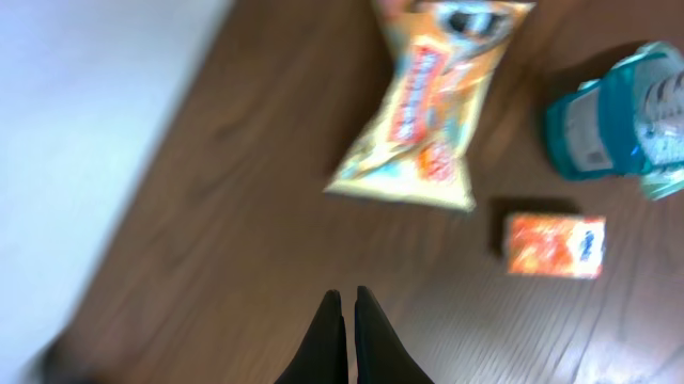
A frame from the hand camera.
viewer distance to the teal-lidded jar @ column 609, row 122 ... 23 cm
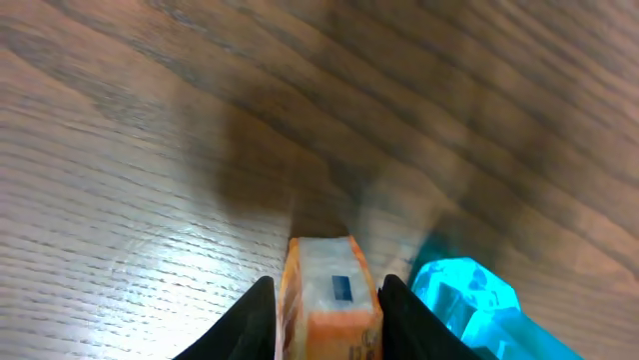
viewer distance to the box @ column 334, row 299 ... 8 cm
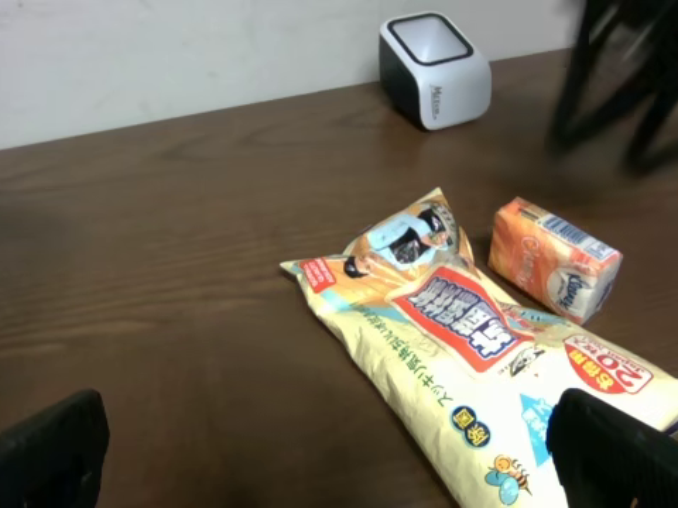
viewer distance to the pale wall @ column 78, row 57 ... 50 cm
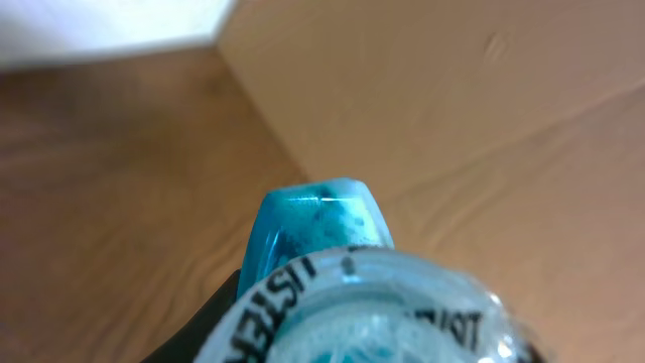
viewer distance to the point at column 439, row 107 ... 42 cm
